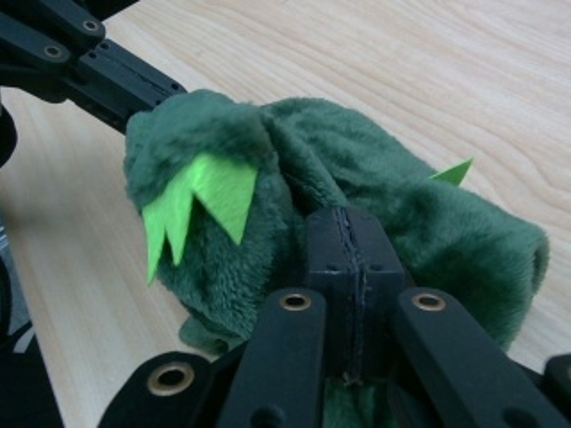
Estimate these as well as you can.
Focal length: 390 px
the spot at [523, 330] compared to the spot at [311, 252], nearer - the spot at [311, 252]
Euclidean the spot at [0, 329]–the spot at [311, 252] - 51.5 centimeters
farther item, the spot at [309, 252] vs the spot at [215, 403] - the spot at [309, 252]
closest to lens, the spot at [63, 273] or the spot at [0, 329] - the spot at [63, 273]
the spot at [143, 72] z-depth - 14.4 centimeters
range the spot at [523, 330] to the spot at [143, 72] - 18.0 centimeters
